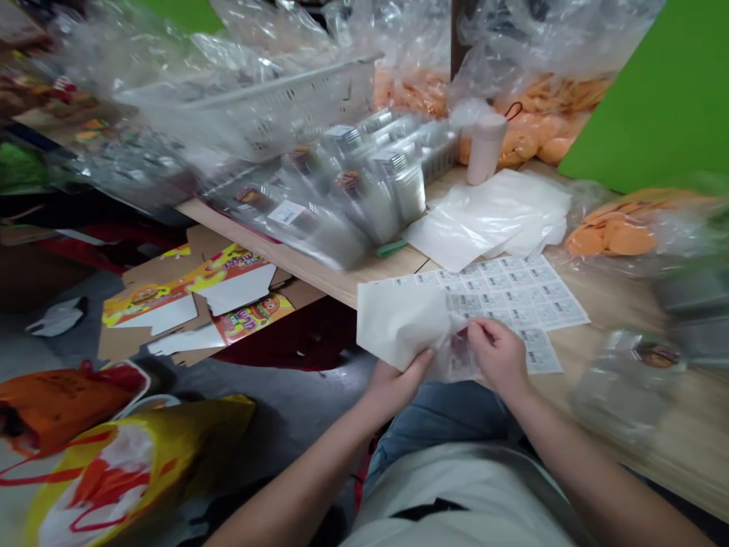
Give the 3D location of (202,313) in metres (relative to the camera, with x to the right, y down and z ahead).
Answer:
(-0.347, 0.117, 0.624)

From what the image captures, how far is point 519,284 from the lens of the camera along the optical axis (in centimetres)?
36.2

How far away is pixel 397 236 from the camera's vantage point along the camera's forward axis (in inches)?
18.42

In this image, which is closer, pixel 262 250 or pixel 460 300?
pixel 460 300

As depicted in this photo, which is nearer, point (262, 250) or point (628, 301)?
point (628, 301)

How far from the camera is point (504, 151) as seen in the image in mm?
465

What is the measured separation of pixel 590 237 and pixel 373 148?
0.47 m

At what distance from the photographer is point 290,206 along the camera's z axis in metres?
0.33

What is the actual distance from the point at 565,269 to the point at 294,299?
0.56 metres

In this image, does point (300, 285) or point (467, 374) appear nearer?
point (467, 374)

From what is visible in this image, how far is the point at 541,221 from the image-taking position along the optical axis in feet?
1.26

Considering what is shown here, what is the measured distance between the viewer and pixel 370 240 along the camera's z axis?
0.44 m

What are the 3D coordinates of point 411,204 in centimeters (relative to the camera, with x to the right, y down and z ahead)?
(9.4, -18.0, 45.8)

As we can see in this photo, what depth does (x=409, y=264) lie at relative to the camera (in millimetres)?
431

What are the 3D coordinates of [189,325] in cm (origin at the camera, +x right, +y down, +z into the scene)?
(-37.1, 15.1, 62.4)

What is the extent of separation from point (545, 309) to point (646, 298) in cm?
17.0

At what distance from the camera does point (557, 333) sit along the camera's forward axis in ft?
1.01

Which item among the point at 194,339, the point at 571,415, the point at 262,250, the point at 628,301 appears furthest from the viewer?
the point at 194,339

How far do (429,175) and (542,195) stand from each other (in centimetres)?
24.5

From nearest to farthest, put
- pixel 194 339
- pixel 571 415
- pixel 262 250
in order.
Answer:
pixel 571 415 < pixel 262 250 < pixel 194 339

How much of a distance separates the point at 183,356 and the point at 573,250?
832 millimetres

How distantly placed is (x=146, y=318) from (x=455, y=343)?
2.297 feet

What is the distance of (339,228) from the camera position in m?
0.36
